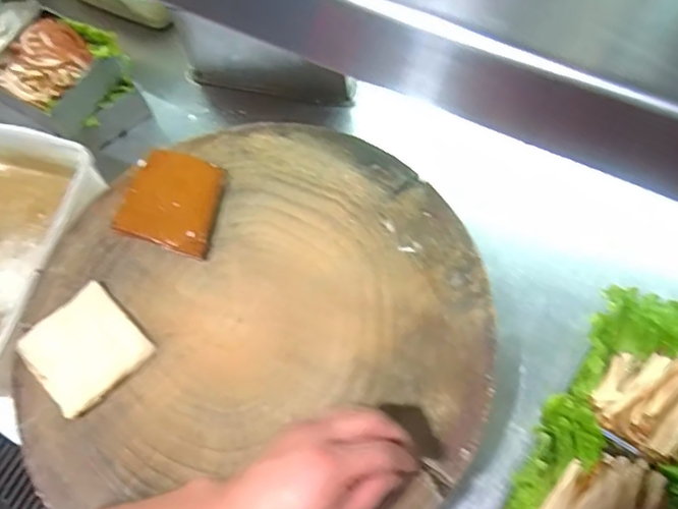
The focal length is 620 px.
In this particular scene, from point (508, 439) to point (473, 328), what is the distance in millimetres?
129

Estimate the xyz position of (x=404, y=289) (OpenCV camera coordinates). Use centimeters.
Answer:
(6.4, 3.4, 60.2)

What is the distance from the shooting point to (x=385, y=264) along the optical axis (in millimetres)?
615

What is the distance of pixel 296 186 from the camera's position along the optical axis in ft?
2.153

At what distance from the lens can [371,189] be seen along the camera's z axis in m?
0.643

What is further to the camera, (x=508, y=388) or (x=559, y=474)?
(x=508, y=388)

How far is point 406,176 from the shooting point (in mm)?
643

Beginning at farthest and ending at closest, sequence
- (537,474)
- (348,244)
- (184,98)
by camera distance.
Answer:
(184,98) > (348,244) > (537,474)

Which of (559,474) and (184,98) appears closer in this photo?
(559,474)

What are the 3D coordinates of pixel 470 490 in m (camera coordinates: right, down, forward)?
(0.128, 0.229, 0.602)

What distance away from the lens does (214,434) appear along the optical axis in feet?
1.845

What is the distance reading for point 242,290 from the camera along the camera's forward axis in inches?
24.79

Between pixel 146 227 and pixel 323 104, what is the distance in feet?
0.980

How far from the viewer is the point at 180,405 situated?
0.576 m

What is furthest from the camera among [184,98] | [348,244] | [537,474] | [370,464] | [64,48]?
[184,98]

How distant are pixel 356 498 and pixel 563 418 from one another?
0.686 feet

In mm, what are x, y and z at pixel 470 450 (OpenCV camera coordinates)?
(113, 168, 530)

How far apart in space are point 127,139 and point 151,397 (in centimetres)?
38.5

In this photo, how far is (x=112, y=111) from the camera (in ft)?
2.570

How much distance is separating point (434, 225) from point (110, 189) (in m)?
0.347

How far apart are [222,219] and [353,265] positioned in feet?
0.486

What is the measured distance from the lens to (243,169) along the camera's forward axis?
2.200ft

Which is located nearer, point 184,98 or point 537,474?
point 537,474
